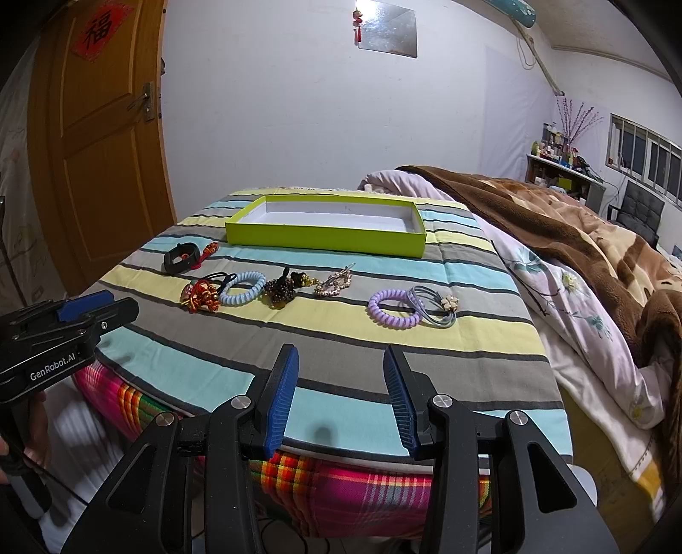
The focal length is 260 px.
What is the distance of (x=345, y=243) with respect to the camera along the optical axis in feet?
1.08

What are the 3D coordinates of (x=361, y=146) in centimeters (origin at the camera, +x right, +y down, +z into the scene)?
(13.2, -81.1, 136.6)

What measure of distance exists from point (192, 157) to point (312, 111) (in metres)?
0.69

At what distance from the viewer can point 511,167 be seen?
172.2 cm

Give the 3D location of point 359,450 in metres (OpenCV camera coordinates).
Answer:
(0.012, 0.095, 0.131)

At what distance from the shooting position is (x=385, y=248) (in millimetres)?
326

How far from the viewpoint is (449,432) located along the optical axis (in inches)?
2.42

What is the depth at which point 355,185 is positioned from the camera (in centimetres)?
149.0

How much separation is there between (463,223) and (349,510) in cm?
46.1

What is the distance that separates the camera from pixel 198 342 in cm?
20.2

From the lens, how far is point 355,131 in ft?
4.30

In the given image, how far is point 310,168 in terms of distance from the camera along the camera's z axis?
4.484 ft

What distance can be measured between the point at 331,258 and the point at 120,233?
125.4 cm

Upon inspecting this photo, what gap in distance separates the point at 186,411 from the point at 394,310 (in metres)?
0.20

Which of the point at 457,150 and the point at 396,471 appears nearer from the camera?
the point at 396,471

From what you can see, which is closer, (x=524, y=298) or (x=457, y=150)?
(x=524, y=298)

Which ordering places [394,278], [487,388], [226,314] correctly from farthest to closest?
[394,278], [226,314], [487,388]

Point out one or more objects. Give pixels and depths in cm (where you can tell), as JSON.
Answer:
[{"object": "black wristband", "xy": [180, 259]}, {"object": "brown blanket", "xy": [576, 230]}, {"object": "light blue coil hair tie", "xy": [242, 289]}, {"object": "purple coil hair tie", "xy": [392, 308]}, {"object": "sparkly clip", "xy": [334, 284], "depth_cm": 27.6}, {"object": "lime green tray", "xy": [323, 241], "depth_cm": 33.3}]
